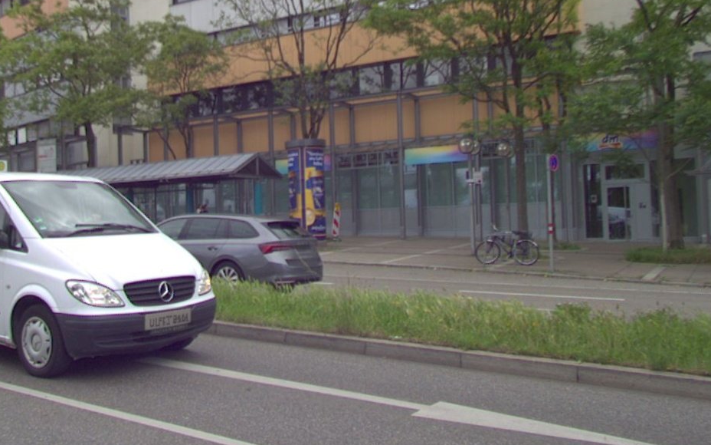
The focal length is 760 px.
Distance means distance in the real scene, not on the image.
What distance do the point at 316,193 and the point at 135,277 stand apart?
2223 cm

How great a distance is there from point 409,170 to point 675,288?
20724 millimetres

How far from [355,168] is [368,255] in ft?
78.8

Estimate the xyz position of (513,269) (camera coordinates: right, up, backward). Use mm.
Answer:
(4132, -1207, -21737)

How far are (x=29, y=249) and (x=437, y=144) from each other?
28333mm

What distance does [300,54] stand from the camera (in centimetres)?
3329

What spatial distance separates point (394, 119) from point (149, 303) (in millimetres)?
30826

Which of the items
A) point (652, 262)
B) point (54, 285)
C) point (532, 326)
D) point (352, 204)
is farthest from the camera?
point (352, 204)

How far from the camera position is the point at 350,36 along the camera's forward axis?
126 feet

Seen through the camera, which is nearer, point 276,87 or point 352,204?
point 276,87

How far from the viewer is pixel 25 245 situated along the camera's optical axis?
6899 mm

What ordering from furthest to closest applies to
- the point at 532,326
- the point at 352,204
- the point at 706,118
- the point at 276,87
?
the point at 352,204, the point at 276,87, the point at 706,118, the point at 532,326

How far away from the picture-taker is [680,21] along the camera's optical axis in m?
28.1

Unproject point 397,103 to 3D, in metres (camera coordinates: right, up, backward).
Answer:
(1.77, 5.13, -34.82)

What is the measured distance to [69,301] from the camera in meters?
6.73

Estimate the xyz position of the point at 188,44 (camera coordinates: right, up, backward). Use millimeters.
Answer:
(-7103, 7404, -31833)

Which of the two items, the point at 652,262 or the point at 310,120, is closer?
the point at 652,262

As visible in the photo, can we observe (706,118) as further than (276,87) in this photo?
No

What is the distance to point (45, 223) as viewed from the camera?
24.4 feet

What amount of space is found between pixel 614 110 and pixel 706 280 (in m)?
6.38

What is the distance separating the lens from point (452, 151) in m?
34.0

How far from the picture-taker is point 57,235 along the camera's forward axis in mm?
7280

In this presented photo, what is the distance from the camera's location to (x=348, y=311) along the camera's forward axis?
28.1 feet
